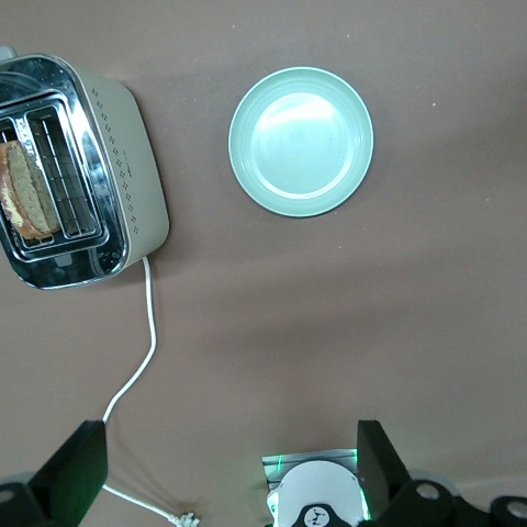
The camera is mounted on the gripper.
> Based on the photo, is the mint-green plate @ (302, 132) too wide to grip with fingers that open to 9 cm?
yes
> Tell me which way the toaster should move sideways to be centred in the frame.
right
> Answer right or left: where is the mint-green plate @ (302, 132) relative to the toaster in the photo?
right
